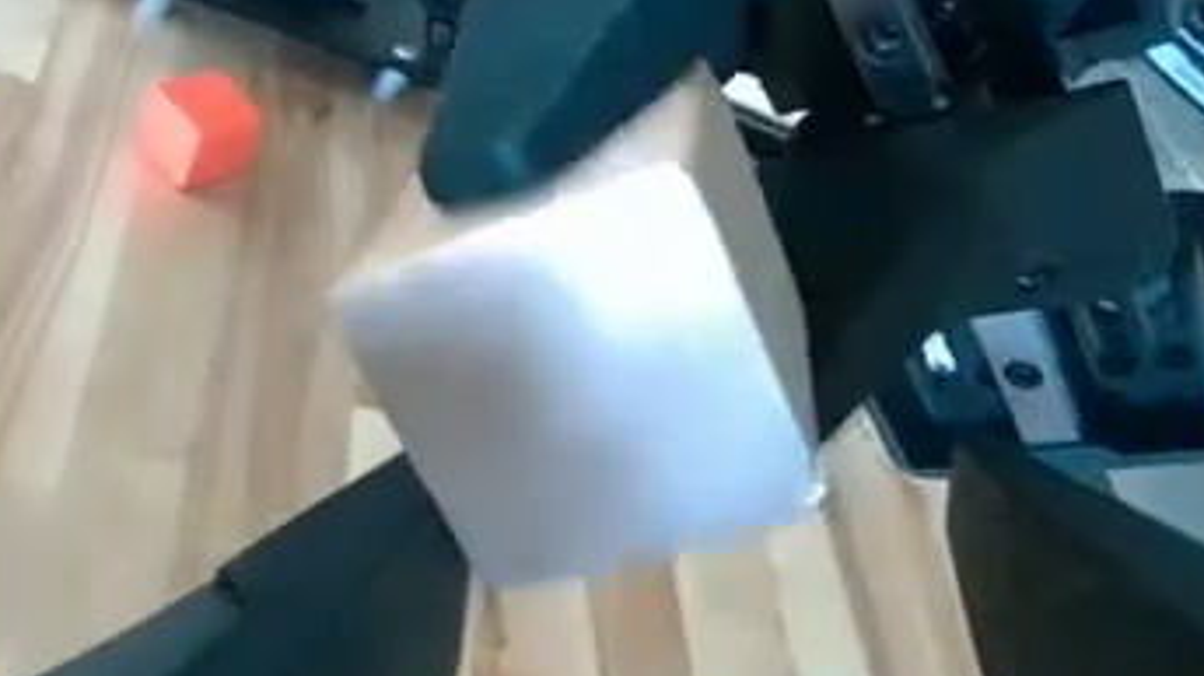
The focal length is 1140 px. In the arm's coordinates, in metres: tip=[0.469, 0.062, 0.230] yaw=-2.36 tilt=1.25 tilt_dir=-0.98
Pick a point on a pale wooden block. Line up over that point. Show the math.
Pale wooden block: pixel (593, 359)
Where the gripper would land: (736, 495)
Offset right in the picture ≈ -0.021 m
Offset up in the picture ≈ -0.001 m
Picture right, in the arm's axes = (cos(yaw), sin(yaw)) = (cos(-2.36), sin(-2.36)) = (-0.710, -0.704)
Picture up, in the arm's axes = (-sin(yaw), cos(yaw)) = (0.704, -0.710)
Move = offset right × picture right + offset up × picture up = -0.021 × (-0.710, -0.704) + (-0.001) × (0.704, -0.710) = (0.014, 0.015) m
Target = tip + move = (0.469, 0.062) + (0.014, 0.015) = (0.483, 0.077) m
Distance to move = √(0.014² + 0.015²) = 0.021 m
Lined up already (within 0.02 m)? 0.021 ≥ 0.02, so no
